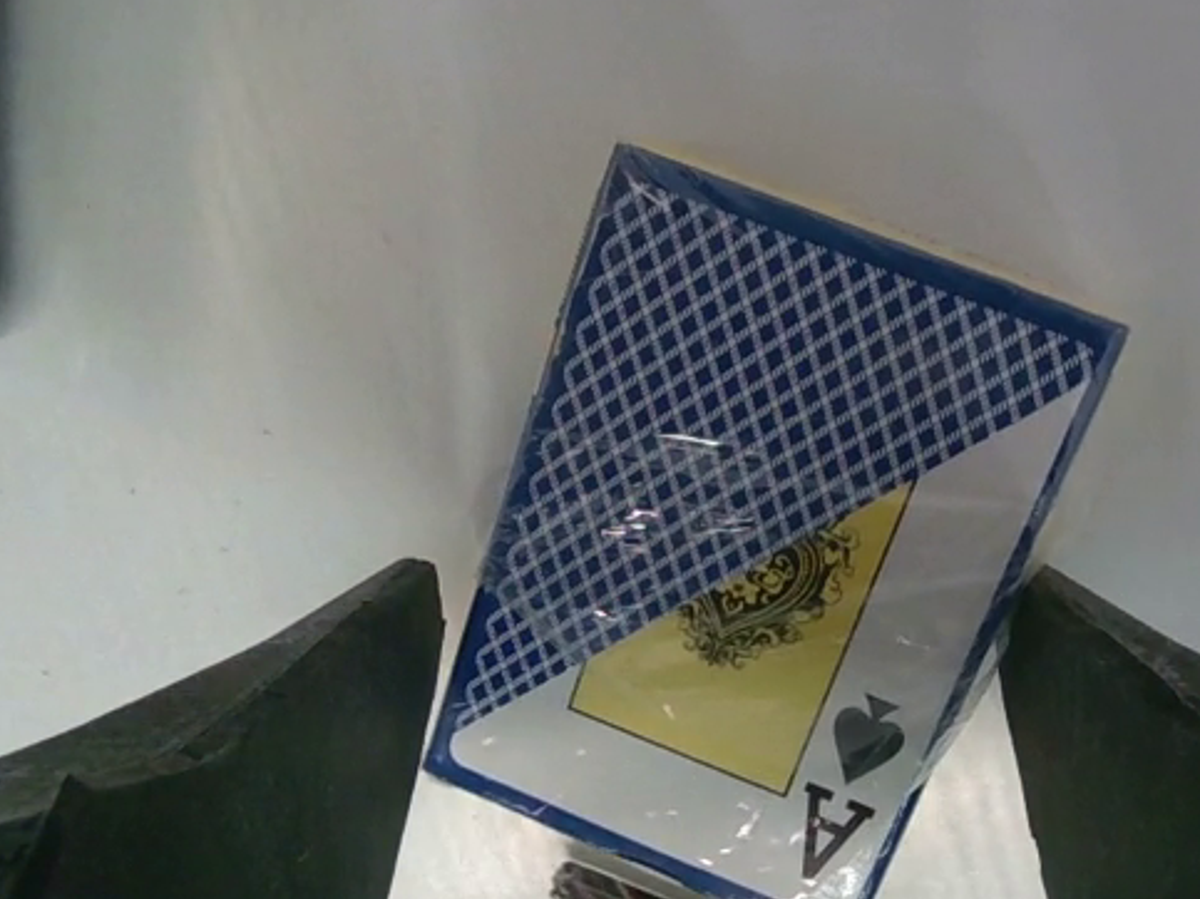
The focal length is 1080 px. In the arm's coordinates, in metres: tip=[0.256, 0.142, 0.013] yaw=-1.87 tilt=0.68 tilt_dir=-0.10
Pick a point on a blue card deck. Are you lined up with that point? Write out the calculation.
Blue card deck: pixel (786, 535)
Spot straight below the gripper: (718, 578)
Offset right in the picture ≈ 0.011 m
Offset up in the picture ≈ 0.011 m
Picture right, in the arm's axes = (cos(yaw), sin(yaw)) = (cos(-1.87), sin(-1.87)) = (-0.295, -0.956)
Picture up, in the arm's axes = (-sin(yaw), cos(yaw)) = (0.956, -0.295)
Move = offset right * picture right + offset up * picture up = 0.011 * (-0.295, -0.956) + 0.011 * (0.956, -0.295) = (0.007, -0.014) m
New position = tip + move = (0.256, 0.142) + (0.007, -0.014) = (0.263, 0.128) m
Distance to move = sqrt(0.007^2 + (-0.014)^2) = 0.016 m
Lined up (within 0.02 m)? 0.016 < 0.02, so yes
